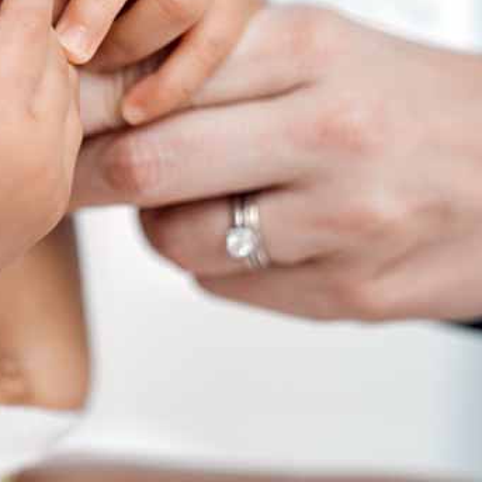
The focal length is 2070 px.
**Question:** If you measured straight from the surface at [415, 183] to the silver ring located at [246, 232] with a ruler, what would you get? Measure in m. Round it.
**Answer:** 0.05

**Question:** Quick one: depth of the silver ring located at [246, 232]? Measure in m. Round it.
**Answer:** 0.62

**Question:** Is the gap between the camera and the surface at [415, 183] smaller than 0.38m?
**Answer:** no

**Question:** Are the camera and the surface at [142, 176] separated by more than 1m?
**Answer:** no

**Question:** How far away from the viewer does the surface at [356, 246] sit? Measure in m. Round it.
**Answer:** 0.63

